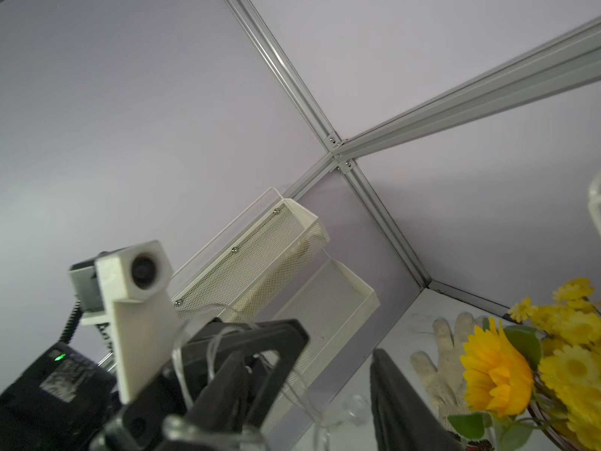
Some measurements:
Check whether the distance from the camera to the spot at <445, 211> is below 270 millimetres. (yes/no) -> No.
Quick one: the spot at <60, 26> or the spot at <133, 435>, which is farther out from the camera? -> spot at <60, 26>
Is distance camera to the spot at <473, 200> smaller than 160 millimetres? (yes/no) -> No.
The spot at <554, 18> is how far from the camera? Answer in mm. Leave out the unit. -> 190
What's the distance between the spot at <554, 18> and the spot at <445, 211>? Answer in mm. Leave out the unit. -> 298
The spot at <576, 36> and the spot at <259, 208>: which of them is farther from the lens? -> spot at <259, 208>
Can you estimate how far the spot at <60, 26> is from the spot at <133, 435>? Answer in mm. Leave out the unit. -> 619
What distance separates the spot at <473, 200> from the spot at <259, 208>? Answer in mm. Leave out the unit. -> 394
